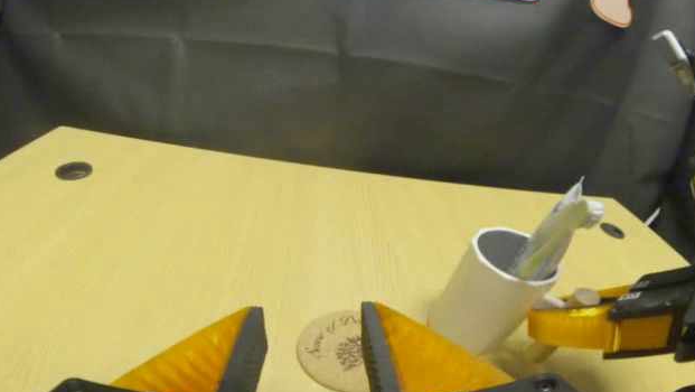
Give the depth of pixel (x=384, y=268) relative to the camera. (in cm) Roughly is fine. It's about 42 centimeters away.
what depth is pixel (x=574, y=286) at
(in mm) 424 millimeters.
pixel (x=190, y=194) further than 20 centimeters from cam Yes.
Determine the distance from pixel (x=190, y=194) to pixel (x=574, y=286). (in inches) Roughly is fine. Roughly 23 inches.
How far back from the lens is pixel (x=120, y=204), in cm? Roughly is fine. 42 centimeters, roughly.
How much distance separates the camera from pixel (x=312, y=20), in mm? 624 millimeters.
